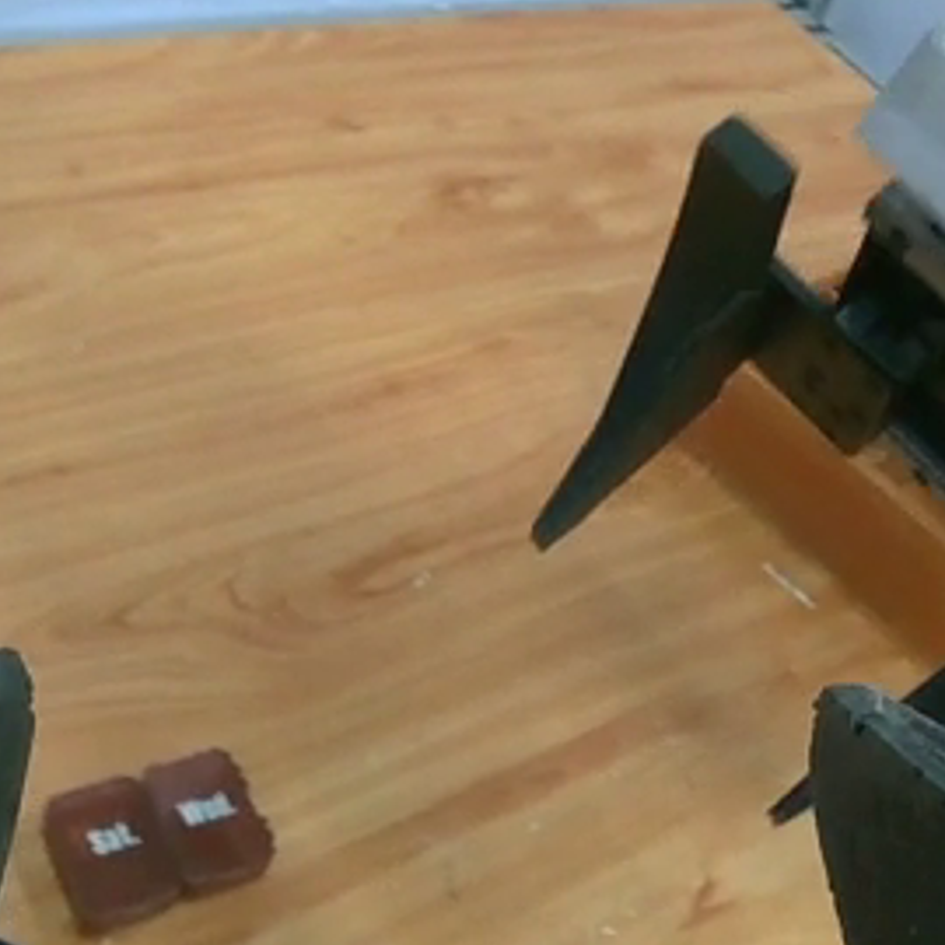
how wide the reddish-brown pill box seen at (x=99, y=831) is?
2.9 cm
